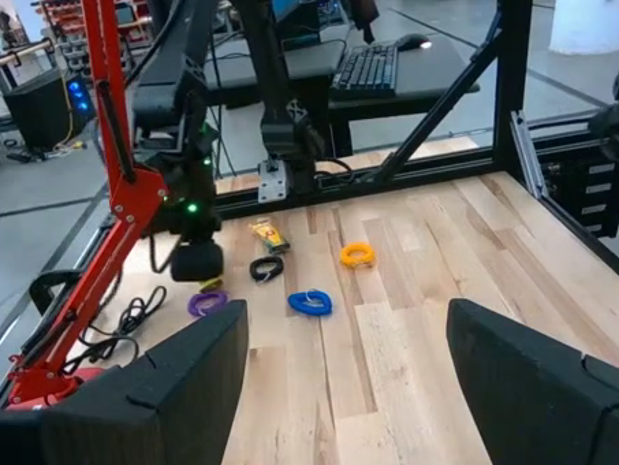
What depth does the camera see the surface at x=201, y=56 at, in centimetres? 49.7
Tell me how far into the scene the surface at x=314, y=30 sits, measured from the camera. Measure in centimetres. 127.9
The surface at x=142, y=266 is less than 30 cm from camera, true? no
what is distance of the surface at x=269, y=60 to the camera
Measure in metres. 0.648
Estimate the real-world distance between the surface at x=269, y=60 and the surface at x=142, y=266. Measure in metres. 0.373
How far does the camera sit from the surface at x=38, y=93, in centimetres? 409.5
